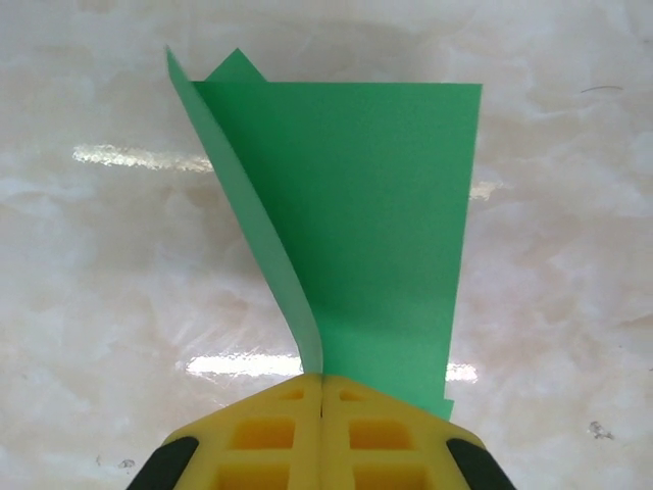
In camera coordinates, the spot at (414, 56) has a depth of 4.7 in.
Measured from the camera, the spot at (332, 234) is 5.0 in away.
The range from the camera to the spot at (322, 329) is 5.2 in.
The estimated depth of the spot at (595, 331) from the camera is 5.7 in.
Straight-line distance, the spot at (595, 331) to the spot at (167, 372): 6.0 in.
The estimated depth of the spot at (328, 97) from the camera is 4.7 in.
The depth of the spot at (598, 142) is 5.1 in.
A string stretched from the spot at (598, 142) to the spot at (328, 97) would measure 3.5 in.
